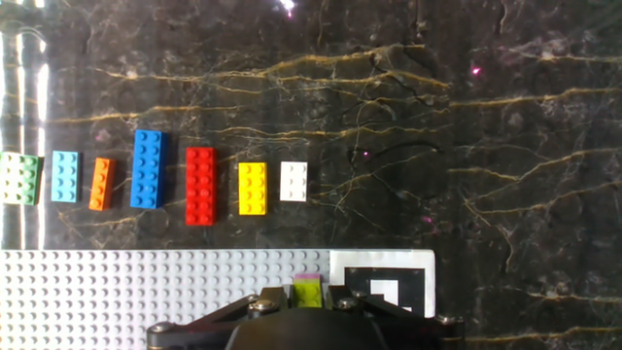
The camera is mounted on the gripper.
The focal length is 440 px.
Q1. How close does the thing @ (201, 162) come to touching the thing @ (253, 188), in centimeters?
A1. 1.5 centimeters

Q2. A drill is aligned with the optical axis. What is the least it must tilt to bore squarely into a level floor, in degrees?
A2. 3°

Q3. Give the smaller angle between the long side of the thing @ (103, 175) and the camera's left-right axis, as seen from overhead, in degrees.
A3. 81°

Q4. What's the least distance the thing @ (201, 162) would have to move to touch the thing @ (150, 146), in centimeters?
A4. 1.4 centimeters

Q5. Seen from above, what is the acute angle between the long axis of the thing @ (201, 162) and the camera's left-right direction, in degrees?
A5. 89°

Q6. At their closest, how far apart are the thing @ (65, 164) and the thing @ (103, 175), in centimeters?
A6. 1.3 centimeters

